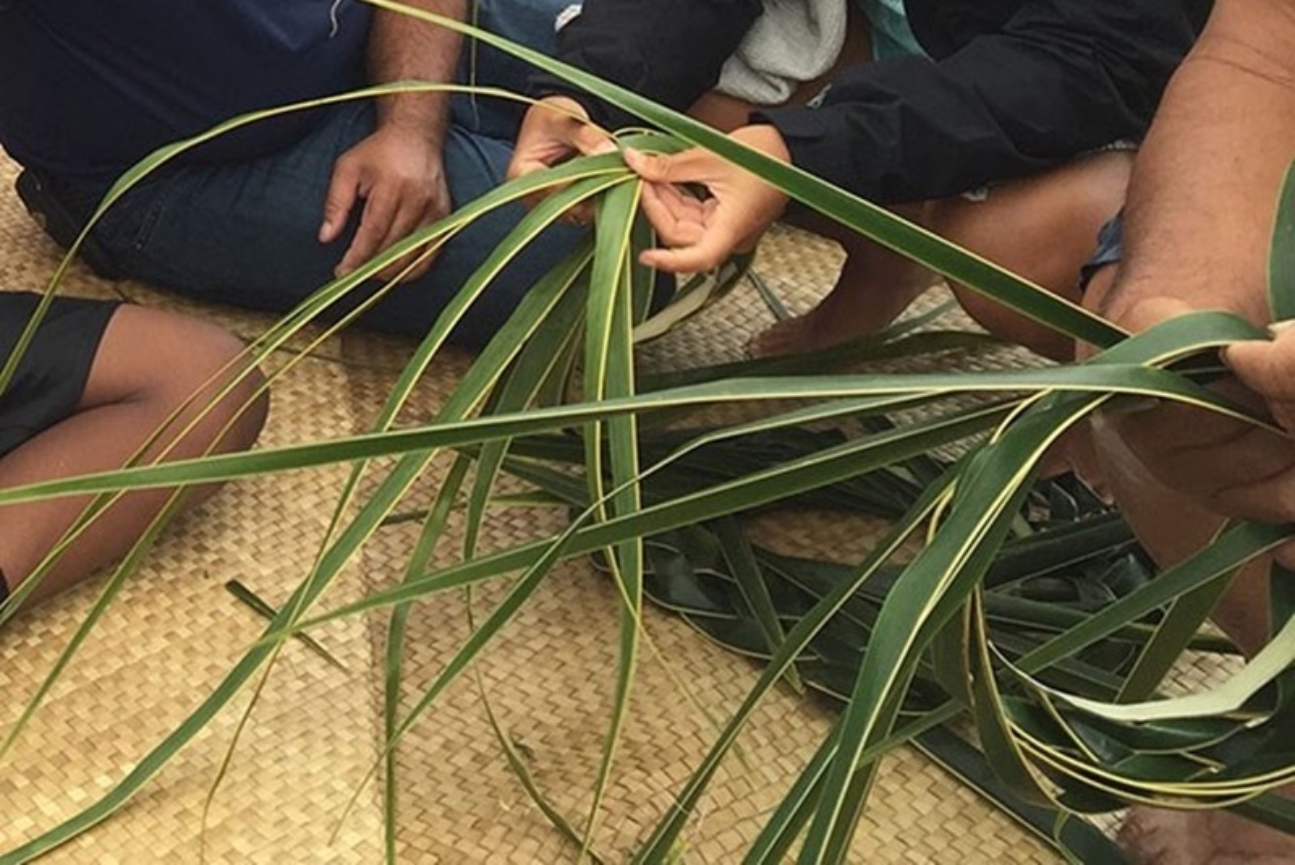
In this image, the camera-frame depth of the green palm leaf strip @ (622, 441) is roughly 236.2 cm.
